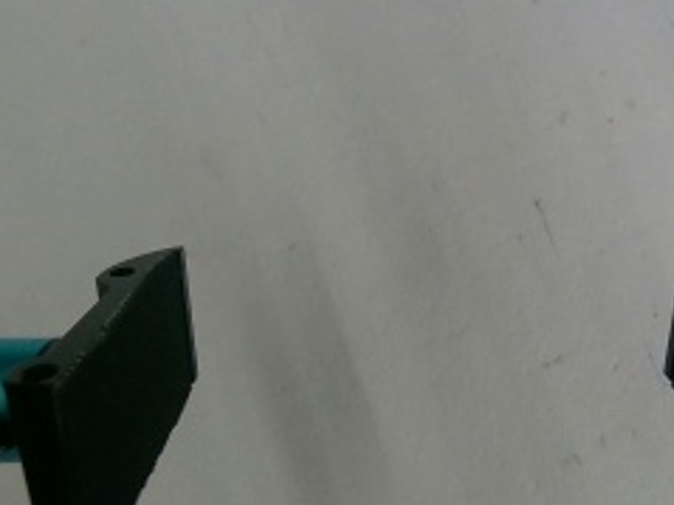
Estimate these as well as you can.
[request] Work out how far the spot at x=404, y=187 is from the camera's viewpoint.
[reply] The camera is 172 millimeters from the spot at x=404, y=187.
[request] Could you work out the distance between pixel x=300, y=148 and the spot at x=404, y=187?
[reply] It comes to 31 millimeters.
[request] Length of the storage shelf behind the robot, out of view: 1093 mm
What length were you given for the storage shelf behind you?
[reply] 1093 mm
[request] what is distance of pixel x=382, y=40 to the camera
[reply] About 175 millimeters.
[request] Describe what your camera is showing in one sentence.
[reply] The open jaws of a gripper are seen at the edges of the view, in front of a plain pale grey surface with faint shadows, small specks and scuff marks.
[request] Quick one: depth of pixel x=413, y=410?
[reply] Roughly 167 millimeters from the viewpoint.
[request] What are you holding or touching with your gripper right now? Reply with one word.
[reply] Nothing
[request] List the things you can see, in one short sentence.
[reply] I can see a dark gripper finger with a teal part behind it, a bit of another dark finger, and a marked pale grey surface.
